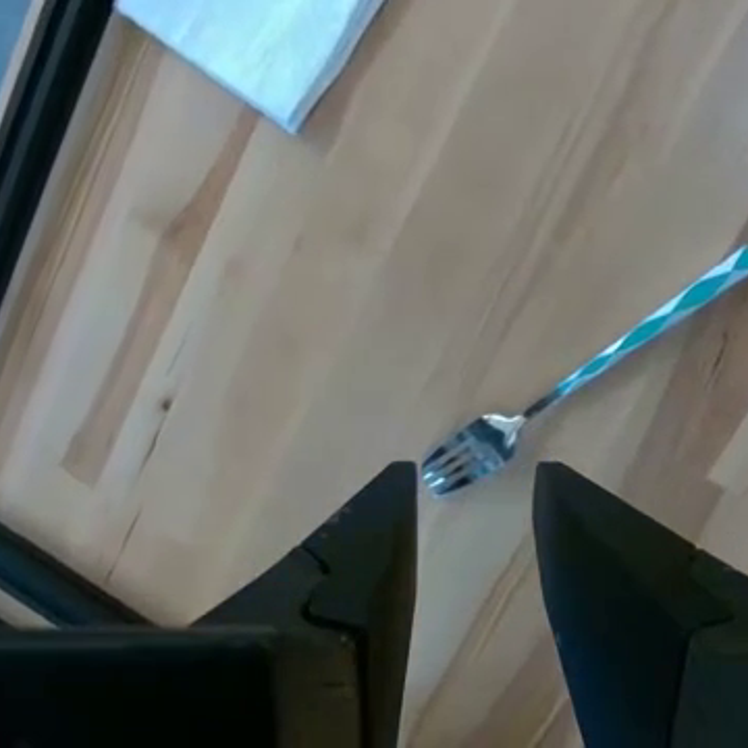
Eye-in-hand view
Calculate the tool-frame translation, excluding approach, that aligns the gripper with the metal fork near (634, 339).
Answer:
82 mm to the right / 30 mm down
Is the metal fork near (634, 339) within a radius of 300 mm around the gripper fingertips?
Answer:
yes
